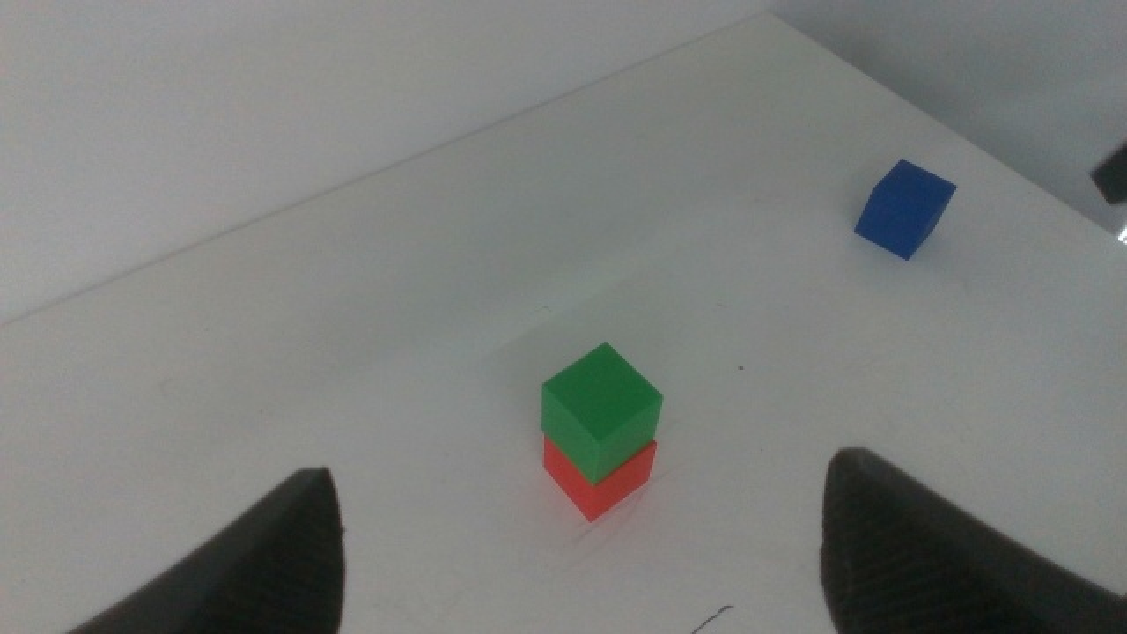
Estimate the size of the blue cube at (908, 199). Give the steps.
Real size ≈ 6.7 cm
Opposite edges: (883, 246), (924, 170)
Size in pixels = √((924 − 883)² + (246 − 170)²) = 86 px
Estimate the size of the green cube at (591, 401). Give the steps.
Real size ≈ 6.6 cm
Opposite edges: (563, 370), (637, 451)
Size in pixels = √((637 − 563)² + (451 − 370)²) = 110 px
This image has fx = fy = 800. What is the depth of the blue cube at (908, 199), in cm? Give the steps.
Depth = focal length × real size ÷ size in pixels = 800 × 6.7 ÷ 86 = 62.3 cm
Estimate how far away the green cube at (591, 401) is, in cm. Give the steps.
Depth = focal length × real size ÷ size in pixels = 800 × 6.6 ÷ 110 = 48.0 cm
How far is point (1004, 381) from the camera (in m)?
0.585
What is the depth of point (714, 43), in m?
0.897
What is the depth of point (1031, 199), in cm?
72.2
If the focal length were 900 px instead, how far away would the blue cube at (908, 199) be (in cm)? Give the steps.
Depth = focal length × real size ÷ size in pixels = 900 × 6.7 ÷ 86 = 70.1 cm
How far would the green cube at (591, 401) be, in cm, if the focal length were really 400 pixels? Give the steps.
Depth = focal length × real size ÷ size in pixels = 400 × 6.6 ÷ 110 = 24.0 cm
